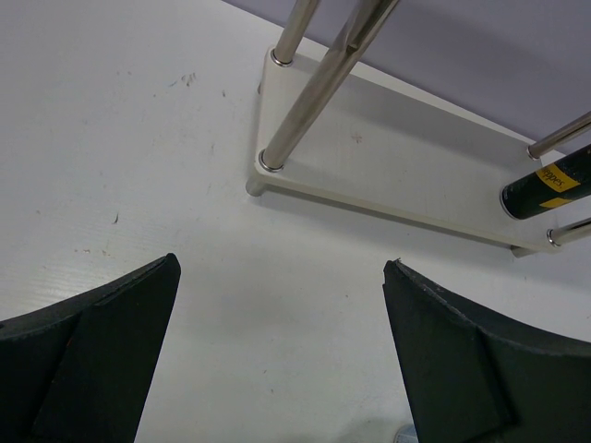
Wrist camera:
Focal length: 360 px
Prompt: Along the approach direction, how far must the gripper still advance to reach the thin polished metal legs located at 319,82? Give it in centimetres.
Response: 18.8 centimetres

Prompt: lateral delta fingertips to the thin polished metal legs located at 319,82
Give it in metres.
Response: 0.023 metres right

